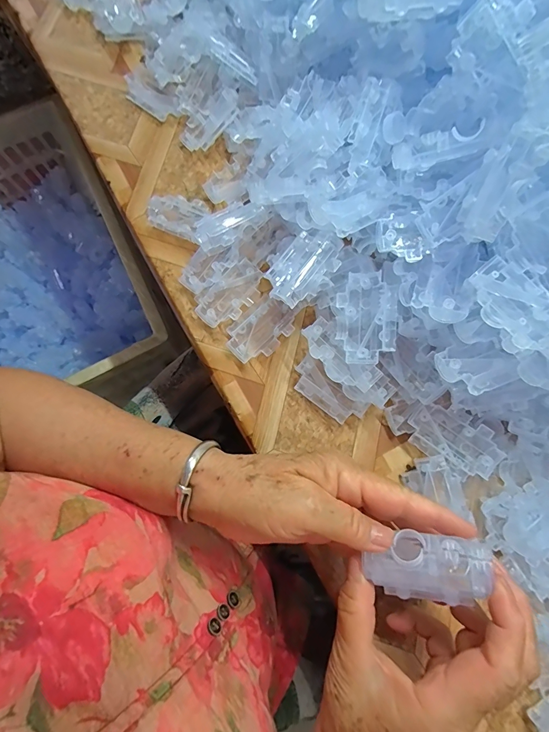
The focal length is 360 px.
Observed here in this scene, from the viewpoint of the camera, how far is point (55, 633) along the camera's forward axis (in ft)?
0.575

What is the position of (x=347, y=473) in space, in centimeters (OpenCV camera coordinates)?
(4.5, 6.6, 21.8)

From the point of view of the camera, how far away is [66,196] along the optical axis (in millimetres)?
849

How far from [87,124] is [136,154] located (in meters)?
0.063

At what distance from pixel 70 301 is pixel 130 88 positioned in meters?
0.570

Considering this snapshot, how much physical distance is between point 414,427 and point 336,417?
6.3 cm

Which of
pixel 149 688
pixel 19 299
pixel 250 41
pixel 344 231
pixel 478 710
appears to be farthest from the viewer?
pixel 19 299

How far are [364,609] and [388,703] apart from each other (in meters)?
0.042

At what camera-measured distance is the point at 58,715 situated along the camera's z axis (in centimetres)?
15.9

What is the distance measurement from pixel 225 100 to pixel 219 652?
468 millimetres

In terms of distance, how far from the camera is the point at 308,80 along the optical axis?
1.010ft

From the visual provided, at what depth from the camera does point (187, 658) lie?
0.747 feet

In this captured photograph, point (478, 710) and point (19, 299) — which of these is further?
point (19, 299)

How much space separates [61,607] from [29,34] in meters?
0.550

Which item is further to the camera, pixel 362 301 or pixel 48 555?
pixel 362 301

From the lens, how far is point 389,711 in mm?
188

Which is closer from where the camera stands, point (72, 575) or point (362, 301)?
point (72, 575)

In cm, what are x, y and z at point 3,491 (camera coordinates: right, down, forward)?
(-14.3, 6.6, 18.9)

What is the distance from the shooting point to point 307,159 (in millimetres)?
271

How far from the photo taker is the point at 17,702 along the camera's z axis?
0.148m

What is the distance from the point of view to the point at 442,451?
28.0cm

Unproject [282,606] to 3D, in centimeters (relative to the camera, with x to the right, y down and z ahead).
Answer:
(0.9, 27.6, 40.8)

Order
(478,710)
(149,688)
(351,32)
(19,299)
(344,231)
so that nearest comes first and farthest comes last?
(478,710) < (149,688) < (344,231) < (351,32) < (19,299)
